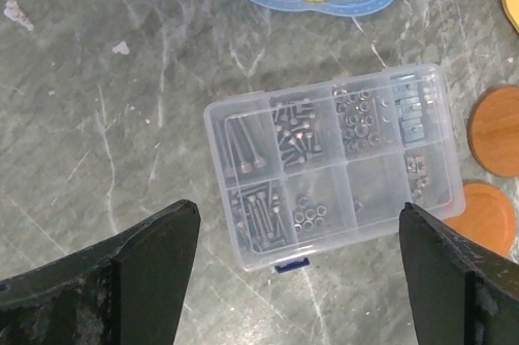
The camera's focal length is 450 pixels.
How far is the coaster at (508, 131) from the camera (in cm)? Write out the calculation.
True size ≈ 8.9 cm
Edges: (508, 87), (508, 176)
Size in the image = 176 − 87 = 89 px
Distance from the camera = focal length × true size ÷ size in the image = 450 × 8.9 ÷ 89 = 45.0 cm
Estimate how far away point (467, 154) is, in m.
0.438
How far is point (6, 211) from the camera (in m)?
0.341
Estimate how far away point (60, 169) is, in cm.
35.0
